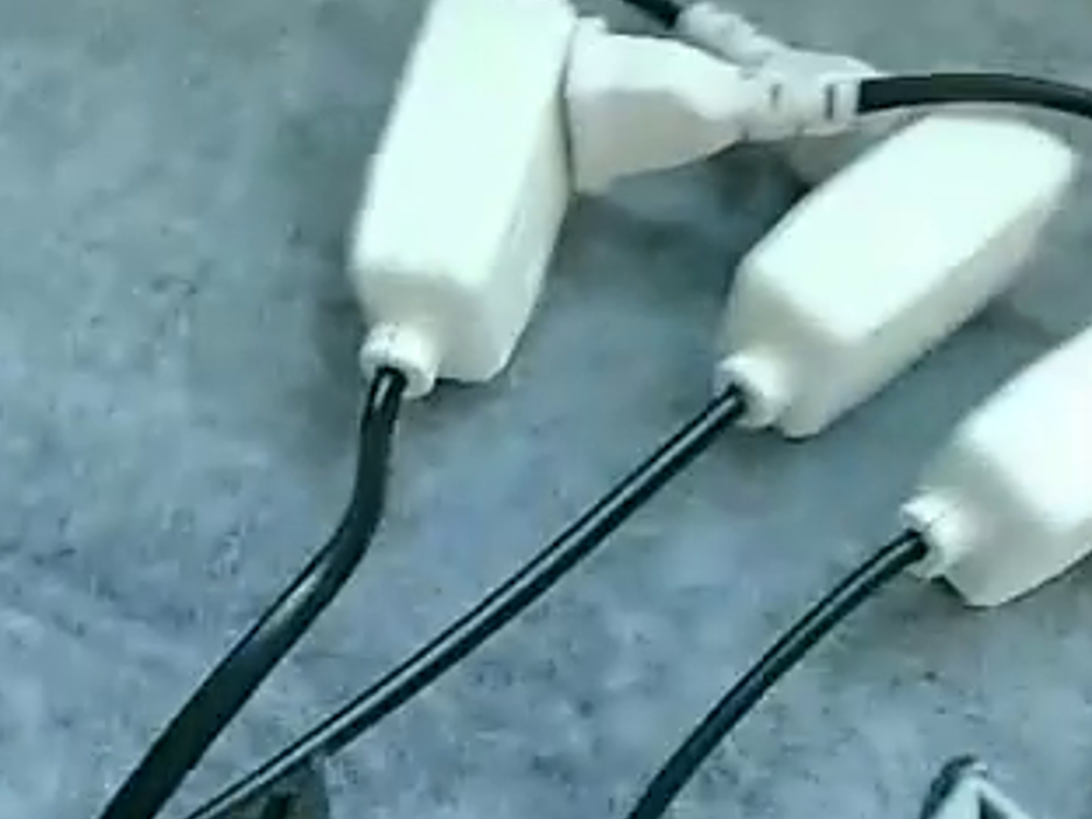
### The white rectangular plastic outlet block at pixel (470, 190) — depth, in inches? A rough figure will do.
8 inches.

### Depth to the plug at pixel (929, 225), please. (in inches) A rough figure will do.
8 inches.

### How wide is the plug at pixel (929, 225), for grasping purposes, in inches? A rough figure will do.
1 inch.

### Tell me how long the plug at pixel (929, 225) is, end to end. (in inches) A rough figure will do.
2 inches.

